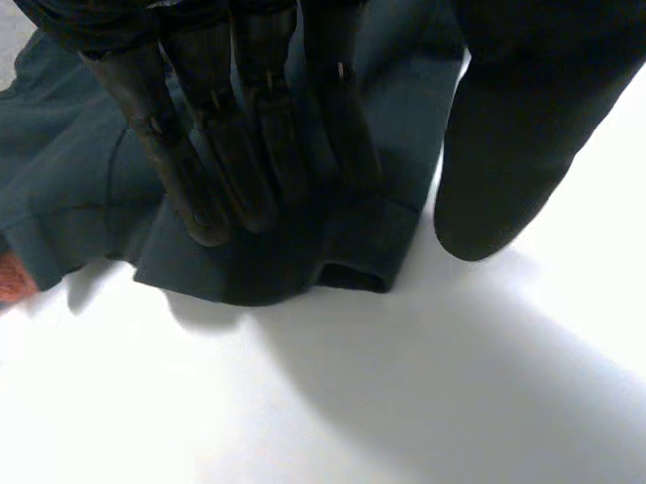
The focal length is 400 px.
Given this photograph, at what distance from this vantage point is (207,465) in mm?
227

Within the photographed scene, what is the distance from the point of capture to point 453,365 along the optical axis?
22.1 centimetres

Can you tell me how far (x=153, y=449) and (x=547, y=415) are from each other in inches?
8.83

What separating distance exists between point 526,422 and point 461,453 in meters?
0.036

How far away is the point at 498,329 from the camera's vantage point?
0.225 metres

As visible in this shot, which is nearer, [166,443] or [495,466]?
[495,466]

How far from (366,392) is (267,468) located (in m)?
0.069

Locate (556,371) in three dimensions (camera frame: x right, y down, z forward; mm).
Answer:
(123, 67, 207)

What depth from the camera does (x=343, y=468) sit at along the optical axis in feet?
0.687

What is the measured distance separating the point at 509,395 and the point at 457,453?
0.040 m

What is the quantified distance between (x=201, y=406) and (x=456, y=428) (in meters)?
0.151

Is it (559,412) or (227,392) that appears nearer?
(559,412)

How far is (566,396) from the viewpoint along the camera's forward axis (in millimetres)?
201

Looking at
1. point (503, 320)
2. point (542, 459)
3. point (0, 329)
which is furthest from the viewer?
point (0, 329)

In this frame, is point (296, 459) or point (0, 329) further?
point (0, 329)

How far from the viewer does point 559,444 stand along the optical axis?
19.2cm

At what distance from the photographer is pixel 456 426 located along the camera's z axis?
20.6 centimetres

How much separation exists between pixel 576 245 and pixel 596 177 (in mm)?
55

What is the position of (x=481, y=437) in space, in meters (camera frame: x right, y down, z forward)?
(0.081, 0.098, 0.201)

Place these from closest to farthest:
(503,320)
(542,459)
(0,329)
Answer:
1. (542,459)
2. (503,320)
3. (0,329)

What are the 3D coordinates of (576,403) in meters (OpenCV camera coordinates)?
(0.128, 0.080, 0.199)

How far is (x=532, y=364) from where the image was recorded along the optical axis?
0.693ft

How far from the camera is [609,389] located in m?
0.199
